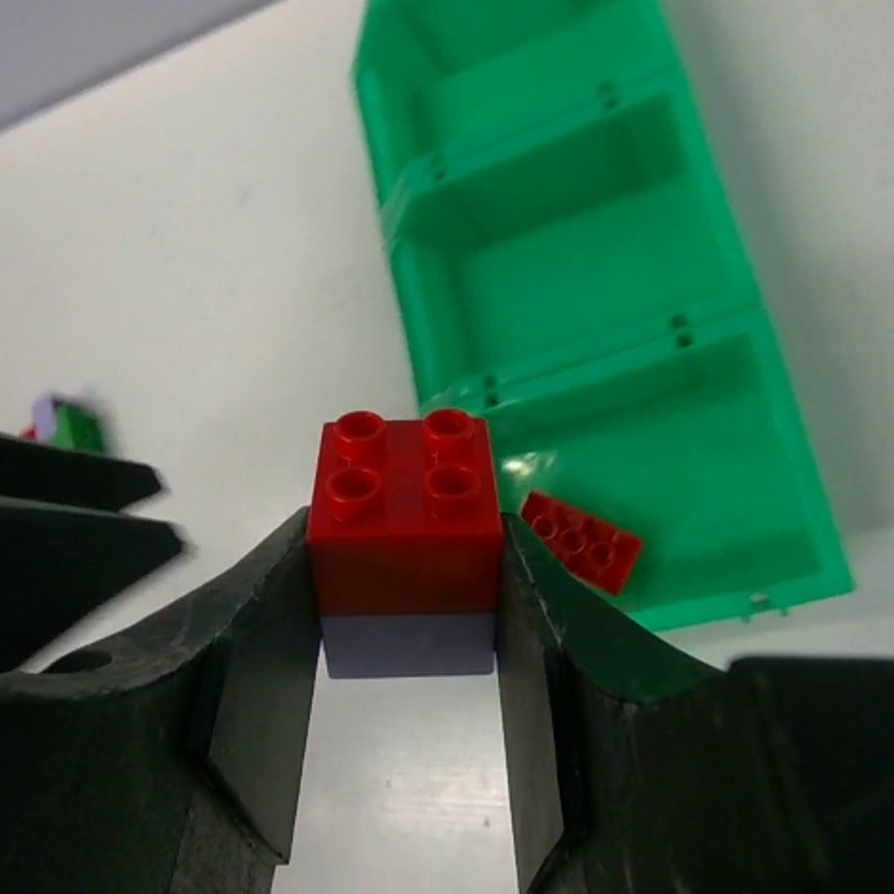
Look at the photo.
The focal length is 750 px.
From the camera's view, a person staring at the purple lego located at (408, 643) hears 'look at the small green lego located at (71, 423)'. Which way do they turn, left or right? Left
If a laser pointer's dot moved from the purple lego located at (408, 643) to the small green lego located at (71, 423) on a screen displaying this picture, would it travel right or left? Left
If you spun the picture half a turn, which of the small green lego located at (71, 423) or the purple lego located at (408, 643) would sit higher in the frame? The purple lego
If someone wrongly assumed the purple lego located at (408, 643) and the flat red lego located at (581, 541) were equally far from the camera, would they overestimate or underestimate how big the flat red lego located at (581, 541) is compared with the purple lego located at (408, 643)? Underestimate
If the gripper needs to reach the flat red lego located at (581, 541), does it go right or left from the camera's viewpoint? Right
